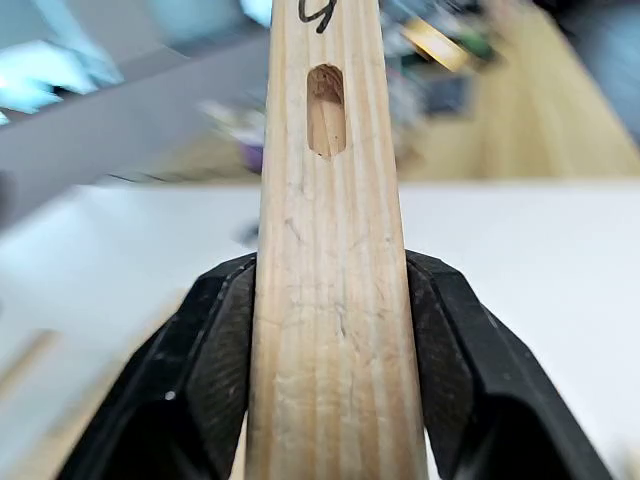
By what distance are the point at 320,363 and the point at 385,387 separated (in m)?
0.016

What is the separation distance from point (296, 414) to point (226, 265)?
0.042 meters

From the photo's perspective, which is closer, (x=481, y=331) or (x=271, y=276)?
(x=481, y=331)

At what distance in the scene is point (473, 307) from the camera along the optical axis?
0.061 metres

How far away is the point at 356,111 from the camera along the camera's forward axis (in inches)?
3.83

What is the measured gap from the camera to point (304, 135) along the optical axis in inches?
3.75

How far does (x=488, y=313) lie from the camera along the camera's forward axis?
0.060m

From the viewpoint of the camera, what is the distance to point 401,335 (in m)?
0.073

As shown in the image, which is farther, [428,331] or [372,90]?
[372,90]

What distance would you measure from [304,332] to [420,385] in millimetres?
30

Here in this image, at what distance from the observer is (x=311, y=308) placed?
0.251ft

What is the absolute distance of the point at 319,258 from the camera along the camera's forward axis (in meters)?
0.081

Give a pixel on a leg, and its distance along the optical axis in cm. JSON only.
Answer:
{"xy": [330, 250], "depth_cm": 8.2}

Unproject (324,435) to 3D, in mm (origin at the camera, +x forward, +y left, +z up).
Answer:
(67, 0, -41)

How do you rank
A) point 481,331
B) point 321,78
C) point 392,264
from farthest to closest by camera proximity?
point 321,78, point 392,264, point 481,331

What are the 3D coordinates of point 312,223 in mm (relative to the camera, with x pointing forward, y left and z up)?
(85, 4, 8)

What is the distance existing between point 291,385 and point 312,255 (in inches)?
1.27

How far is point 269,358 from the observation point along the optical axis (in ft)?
0.239
